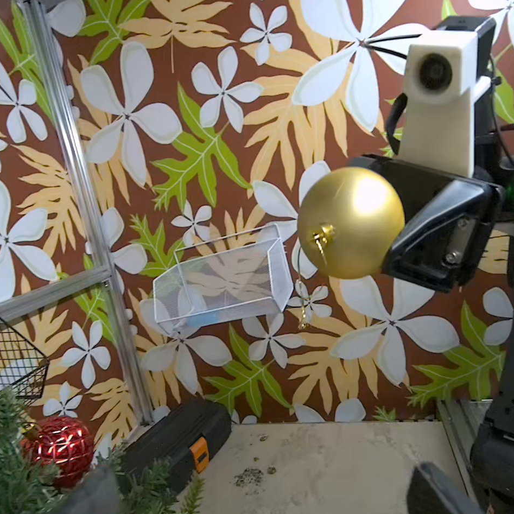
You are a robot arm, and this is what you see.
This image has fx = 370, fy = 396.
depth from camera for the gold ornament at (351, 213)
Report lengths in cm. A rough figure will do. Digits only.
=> 18
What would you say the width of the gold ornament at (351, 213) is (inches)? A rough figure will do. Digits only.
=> 2
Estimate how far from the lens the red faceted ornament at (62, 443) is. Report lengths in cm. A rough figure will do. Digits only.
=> 27
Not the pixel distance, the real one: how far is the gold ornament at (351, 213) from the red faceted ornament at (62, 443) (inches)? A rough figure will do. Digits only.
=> 10
